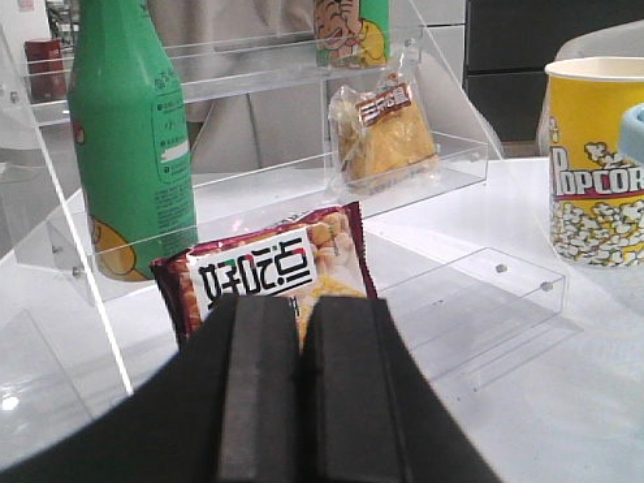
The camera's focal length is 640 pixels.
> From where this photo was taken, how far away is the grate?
I can't spot any grate.
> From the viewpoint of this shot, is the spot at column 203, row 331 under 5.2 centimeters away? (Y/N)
N
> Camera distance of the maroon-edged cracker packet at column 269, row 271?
37.5 centimeters
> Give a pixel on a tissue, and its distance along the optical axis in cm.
No tissue in view, so I can't say.
